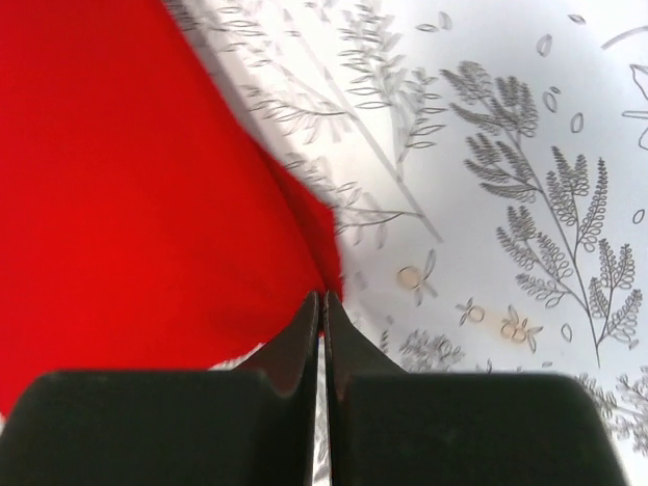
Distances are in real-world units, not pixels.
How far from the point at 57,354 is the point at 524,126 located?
0.780 ft

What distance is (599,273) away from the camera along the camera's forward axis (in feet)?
0.43

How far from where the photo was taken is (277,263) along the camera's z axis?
165mm

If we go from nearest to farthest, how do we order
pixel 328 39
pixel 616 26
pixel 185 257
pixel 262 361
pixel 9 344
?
pixel 262 361 → pixel 616 26 → pixel 328 39 → pixel 185 257 → pixel 9 344

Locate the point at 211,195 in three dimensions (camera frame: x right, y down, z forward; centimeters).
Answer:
(-4.5, -1.9, 16.5)

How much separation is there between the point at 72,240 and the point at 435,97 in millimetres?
170

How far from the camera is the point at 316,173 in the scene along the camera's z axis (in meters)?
0.15

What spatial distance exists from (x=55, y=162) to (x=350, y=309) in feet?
0.48

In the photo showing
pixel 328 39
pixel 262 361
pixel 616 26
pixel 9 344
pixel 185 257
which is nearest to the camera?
pixel 262 361

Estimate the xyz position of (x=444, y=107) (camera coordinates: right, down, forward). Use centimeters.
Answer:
(3.9, -4.4, 13.3)

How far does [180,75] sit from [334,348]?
0.401 feet

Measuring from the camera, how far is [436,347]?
6.29 inches

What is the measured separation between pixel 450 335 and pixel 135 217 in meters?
0.14

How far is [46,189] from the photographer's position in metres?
0.19

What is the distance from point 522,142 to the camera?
0.13m

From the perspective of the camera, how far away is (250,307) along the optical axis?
0.17 m

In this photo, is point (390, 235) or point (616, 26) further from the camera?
point (390, 235)

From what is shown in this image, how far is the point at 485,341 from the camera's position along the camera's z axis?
0.500 feet

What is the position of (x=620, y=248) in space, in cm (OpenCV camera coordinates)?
(9.4, 0.2, 12.8)

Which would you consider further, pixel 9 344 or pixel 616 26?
pixel 9 344

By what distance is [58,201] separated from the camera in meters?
0.19

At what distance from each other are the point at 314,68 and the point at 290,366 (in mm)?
105

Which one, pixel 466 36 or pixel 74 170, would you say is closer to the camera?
pixel 466 36
